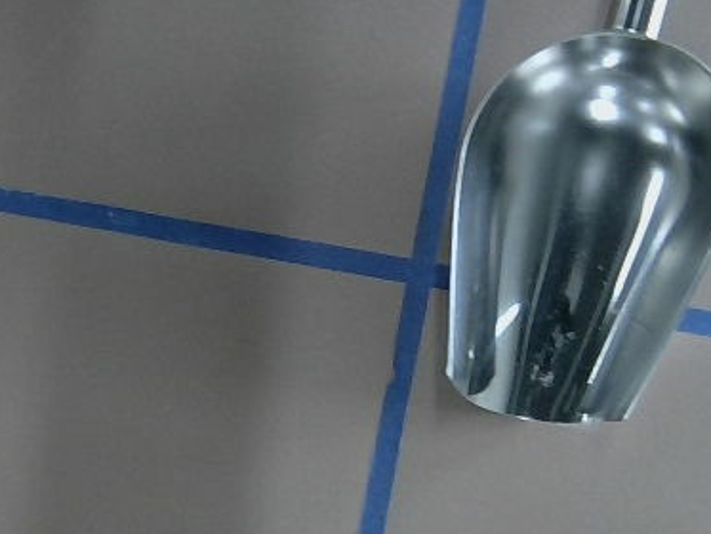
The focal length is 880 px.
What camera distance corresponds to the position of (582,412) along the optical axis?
33.6 cm

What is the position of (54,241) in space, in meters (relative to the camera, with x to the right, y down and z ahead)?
(-0.122, -0.010, 0.354)

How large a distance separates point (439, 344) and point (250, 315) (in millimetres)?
77

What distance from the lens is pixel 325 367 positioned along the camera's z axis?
35.5 centimetres

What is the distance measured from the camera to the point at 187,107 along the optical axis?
13.91 inches

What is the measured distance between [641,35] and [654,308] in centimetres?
9.7

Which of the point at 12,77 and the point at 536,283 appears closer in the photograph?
the point at 536,283

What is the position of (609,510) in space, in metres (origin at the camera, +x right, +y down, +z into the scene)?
(0.101, 0.097, 0.355)

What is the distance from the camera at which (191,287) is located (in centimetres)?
35.4

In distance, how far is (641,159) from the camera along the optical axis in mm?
317

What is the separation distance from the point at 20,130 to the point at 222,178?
84mm

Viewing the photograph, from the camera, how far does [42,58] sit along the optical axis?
353mm

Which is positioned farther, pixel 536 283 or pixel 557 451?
pixel 557 451

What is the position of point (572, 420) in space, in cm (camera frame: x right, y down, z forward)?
(8.2, 5.8, 33.7)

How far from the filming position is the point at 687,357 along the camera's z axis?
355 mm

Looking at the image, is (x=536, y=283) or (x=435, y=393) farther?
(x=435, y=393)

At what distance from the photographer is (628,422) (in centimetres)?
35.5

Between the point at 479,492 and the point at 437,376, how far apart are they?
4.9 centimetres

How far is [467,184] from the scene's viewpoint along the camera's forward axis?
12.84 inches

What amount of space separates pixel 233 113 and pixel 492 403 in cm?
15.4

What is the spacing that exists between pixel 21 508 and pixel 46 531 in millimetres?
14
